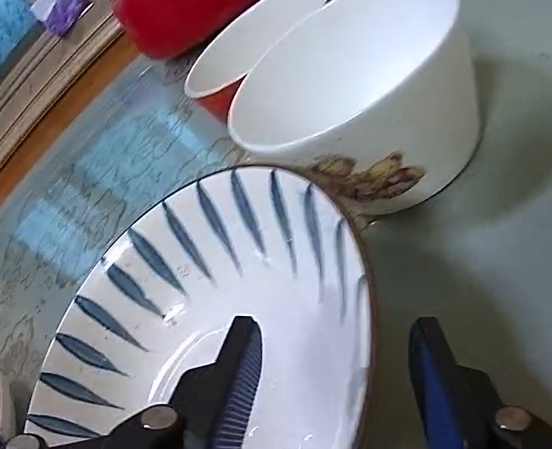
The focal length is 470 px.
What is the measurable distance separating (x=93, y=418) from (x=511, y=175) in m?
0.213

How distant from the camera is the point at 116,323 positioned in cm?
21.5

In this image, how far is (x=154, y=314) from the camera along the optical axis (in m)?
0.218

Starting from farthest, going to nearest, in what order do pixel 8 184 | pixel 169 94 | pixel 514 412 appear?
1. pixel 8 184
2. pixel 169 94
3. pixel 514 412

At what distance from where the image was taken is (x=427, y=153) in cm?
16.1

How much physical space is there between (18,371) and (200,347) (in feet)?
0.896

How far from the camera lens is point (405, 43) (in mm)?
201

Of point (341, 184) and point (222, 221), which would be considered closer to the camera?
point (341, 184)

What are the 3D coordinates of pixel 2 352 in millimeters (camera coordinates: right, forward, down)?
(-295, 424, 137)

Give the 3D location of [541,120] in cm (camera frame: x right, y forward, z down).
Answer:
(11.2, 17.2, -4.4)

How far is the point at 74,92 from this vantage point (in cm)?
142.6

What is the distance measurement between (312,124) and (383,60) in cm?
4.8

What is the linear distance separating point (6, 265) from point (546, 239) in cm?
67.5

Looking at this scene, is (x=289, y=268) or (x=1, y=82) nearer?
(x=289, y=268)

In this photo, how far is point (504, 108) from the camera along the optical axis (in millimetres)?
189

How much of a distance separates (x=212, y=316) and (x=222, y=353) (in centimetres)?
10.8

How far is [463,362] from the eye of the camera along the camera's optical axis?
0.461ft

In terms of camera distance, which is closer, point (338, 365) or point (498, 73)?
point (338, 365)

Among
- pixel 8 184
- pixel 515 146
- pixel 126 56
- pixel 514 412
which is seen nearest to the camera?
pixel 514 412

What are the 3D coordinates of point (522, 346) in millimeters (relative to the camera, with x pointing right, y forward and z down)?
(77, 129, 40)

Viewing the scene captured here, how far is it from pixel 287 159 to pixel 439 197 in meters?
0.070

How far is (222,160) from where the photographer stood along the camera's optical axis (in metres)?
0.328

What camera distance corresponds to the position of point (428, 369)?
0.095 meters
